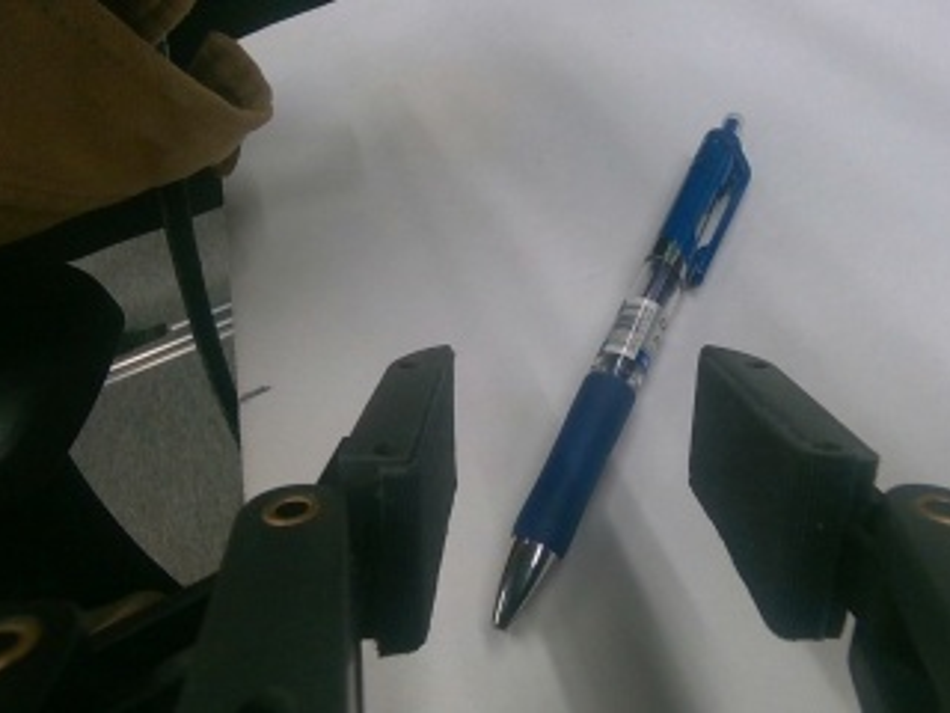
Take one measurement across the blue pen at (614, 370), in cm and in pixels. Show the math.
Physical size ≈ 1.1 cm
Edge pixels: (594, 360), (639, 382)
Size in pixels = √((639 - 594)² + (382 - 360)²) = 50 px
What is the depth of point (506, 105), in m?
0.224
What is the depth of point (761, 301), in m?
0.155
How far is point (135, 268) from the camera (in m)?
1.268
